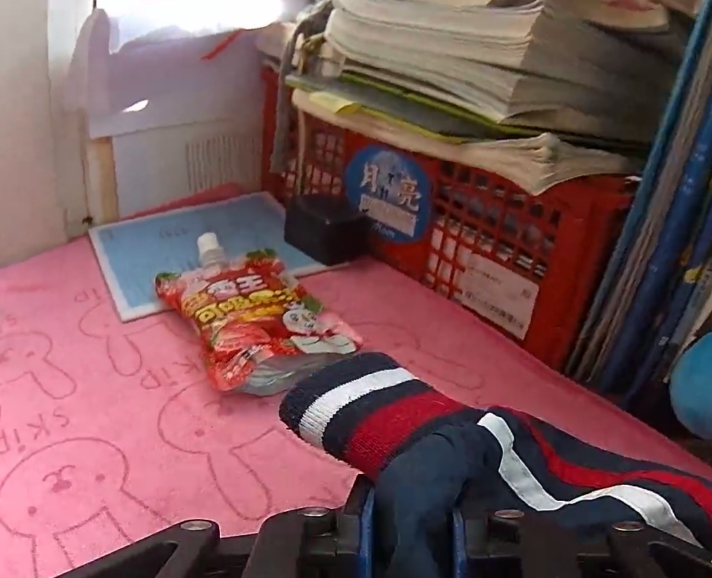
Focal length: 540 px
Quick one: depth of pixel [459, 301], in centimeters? Somewhere near 39.2 centimeters.
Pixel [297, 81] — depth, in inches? It's about 14.7 inches away.
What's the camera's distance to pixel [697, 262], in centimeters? Roughly 26.0 centimeters.
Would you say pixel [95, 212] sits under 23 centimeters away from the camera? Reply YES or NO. NO
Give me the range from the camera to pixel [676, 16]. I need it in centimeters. Pixel [676, 16] sits about 24.2 centimeters away.
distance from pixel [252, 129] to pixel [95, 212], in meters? roughly 0.176 meters
